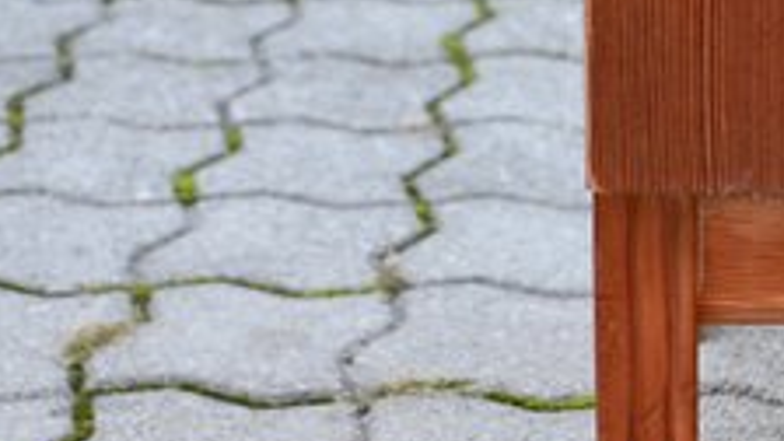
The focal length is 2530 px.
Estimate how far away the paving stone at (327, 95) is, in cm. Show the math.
Edges: (234, 101), (427, 110)
True size ≈ 24.5 cm
Size in the image = √((427 − 234)² + (110 − 101)²) = 193 px
Distance from the camera = focal length × true size / size in the image = 2530 × 24.5 / 193 = 321.2 cm
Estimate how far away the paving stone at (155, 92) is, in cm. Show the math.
Edges: (29, 111), (253, 72)
True size ≈ 28.7 cm
Size in the image = √((253 − 29)² + (111 − 72)²) = 227 px
Distance from the camera = focal length × true size / size in the image = 2530 × 28.7 / 227 = 319.9 cm
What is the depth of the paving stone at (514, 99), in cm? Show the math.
Edges: (446, 106), (583, 119)
True size ≈ 17.4 cm
Size in the image = √((583 − 446)² + (119 − 106)²) = 138 px
Distance from the camera = focal length × true size / size in the image = 2530 × 17.4 / 138 = 319.0 cm
